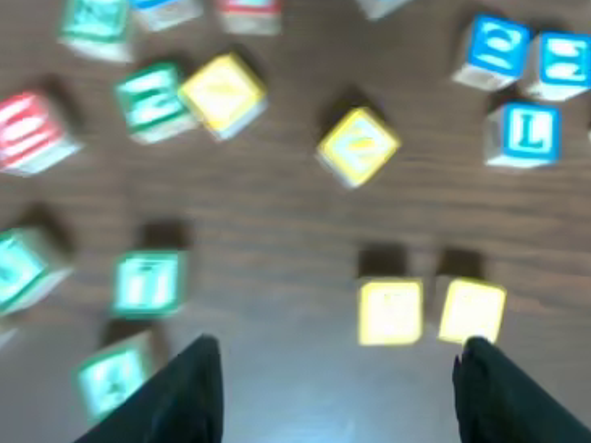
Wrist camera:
> In the camera's image, would moving the yellow cube near x=359, y=146 straight to the right head it toward the green-N wooden cube near x=159, y=115?
no
> To touch the green-N wooden cube near x=159, y=115 and then the yellow cube near x=359, y=146, should the gripper travel to the right or left?
right
